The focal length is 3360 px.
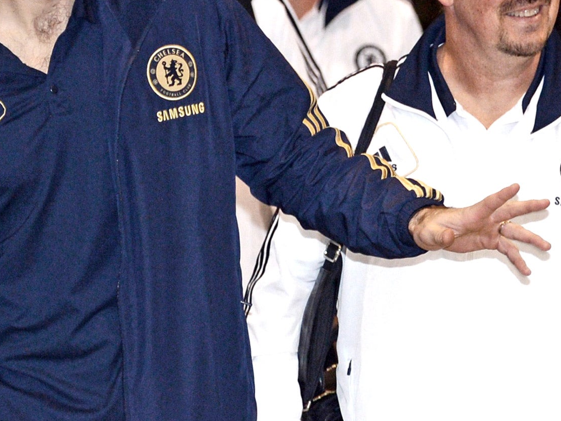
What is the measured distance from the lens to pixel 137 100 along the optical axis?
263 inches

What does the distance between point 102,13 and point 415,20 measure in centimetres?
544

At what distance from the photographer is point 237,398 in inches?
268

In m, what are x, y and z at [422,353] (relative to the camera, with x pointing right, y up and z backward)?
(0.31, -0.31, -7.29)

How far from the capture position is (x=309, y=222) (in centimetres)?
693

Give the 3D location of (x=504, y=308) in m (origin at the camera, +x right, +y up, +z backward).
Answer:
(0.48, -0.21, -7.23)

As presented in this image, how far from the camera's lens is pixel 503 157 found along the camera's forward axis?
7.42 metres

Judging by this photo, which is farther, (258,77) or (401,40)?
(401,40)

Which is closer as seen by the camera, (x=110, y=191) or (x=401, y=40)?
(x=110, y=191)

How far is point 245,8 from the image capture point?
375 inches

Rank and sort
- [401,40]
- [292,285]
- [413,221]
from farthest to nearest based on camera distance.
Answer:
[401,40]
[292,285]
[413,221]

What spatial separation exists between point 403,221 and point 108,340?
2.06 ft

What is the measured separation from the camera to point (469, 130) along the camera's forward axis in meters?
7.52

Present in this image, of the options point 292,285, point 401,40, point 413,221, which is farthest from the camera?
point 401,40

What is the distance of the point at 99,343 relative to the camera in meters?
6.61

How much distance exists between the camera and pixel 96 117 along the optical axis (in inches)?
261

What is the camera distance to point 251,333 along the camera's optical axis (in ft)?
25.3

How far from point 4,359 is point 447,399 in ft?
3.60

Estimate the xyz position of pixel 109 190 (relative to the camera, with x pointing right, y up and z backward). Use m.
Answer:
(-0.34, 0.04, -6.62)

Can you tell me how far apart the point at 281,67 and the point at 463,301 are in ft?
2.23

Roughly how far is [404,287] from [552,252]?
0.35 meters

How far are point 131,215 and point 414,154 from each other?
44.6 inches
